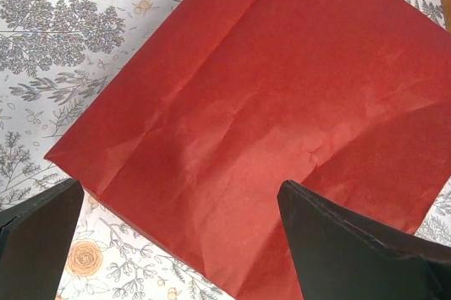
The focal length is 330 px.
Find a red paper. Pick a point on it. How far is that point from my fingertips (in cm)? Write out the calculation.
Where the fingertips would meet: pixel (178, 185), depth ≈ 14.9 cm
Red paper: pixel (291, 69), depth ≈ 27.2 cm
Forward = object depth - fingertip depth = 27.2 - 14.9 = 12.3 cm
Right of the fingertips ≈ 9.0 cm
Down from the fingertips ≈ -8.1 cm
Total distance = √(forward² + right² + down²) = √(12.3² + 9.0² + (-8.1)²) = 17.3 cm
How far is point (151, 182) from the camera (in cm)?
25.2
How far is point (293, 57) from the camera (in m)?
0.274
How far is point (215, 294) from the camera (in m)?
0.382
